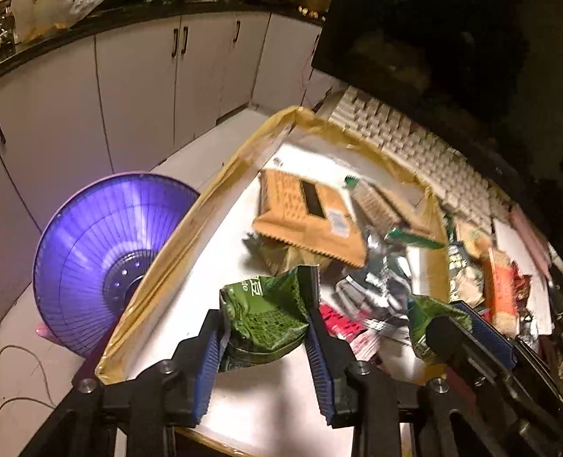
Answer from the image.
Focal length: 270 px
- distance from camera to the purple dish-shaped fan at pixel column 107, row 263: 399 mm
- further back: pixel column 81, row 385 or pixel column 485, row 229: pixel column 485, row 229
- camera range to the gold-rimmed white tray at pixel column 194, row 223: 147 mm
- the crumpled green snack packet at pixel column 264, row 315 distance from lens: 106 mm
- pixel column 159, row 44 rearward offset from pixel column 317, row 206: 534 mm
- relative depth pixel column 251, row 72 wrt pixel column 63, row 309: 1097 mm
- camera range to pixel column 188, row 223: 139 mm
